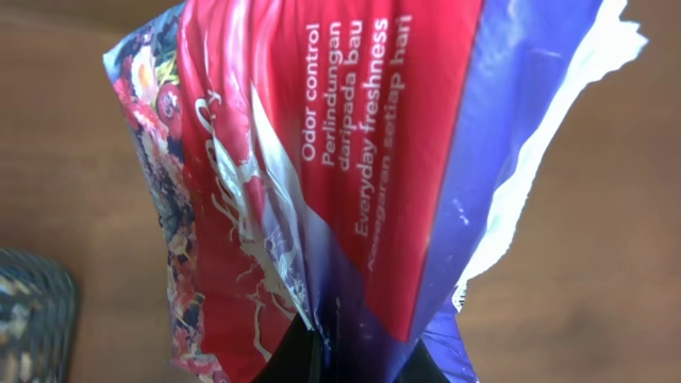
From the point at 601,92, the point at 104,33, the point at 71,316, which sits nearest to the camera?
the point at 71,316

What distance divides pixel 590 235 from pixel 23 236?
82.5 cm

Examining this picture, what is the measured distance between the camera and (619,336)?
1.828 feet

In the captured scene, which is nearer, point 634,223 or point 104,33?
point 104,33

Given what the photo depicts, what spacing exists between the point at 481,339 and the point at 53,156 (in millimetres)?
635

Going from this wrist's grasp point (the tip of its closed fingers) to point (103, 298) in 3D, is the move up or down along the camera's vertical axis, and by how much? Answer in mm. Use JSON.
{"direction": "down", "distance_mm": 95}

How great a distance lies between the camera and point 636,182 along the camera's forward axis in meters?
0.630

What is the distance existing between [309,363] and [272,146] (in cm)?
4.5

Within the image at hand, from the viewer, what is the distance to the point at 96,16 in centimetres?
48.0

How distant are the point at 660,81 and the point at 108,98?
986 millimetres

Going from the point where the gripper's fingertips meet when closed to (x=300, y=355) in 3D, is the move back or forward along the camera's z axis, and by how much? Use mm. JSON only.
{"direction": "back", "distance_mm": 30}

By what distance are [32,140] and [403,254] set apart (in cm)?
55.5

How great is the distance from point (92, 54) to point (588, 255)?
0.823 metres

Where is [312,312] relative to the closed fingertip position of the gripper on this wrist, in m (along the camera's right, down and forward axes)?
(-0.006, -0.008, -0.020)

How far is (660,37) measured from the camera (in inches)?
22.22

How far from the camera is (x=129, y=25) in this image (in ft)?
1.604

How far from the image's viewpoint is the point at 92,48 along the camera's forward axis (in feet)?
1.554

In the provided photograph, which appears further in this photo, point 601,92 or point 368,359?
point 601,92

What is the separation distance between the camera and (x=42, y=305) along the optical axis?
1.015ft

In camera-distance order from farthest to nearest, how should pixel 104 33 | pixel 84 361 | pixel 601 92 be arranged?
pixel 601 92, pixel 104 33, pixel 84 361

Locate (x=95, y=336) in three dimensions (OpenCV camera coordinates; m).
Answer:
(-0.293, 0.171, 0.406)

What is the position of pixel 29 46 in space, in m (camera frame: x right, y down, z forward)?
(-0.417, -0.195, 0.457)

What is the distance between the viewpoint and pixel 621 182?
24.50 inches

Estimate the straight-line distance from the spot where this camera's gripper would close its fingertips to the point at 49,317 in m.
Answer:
0.365

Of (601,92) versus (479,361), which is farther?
(601,92)

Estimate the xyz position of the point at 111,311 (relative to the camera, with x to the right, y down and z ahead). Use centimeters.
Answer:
(-28.0, 14.4, 41.5)

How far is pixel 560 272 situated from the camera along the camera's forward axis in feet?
1.828
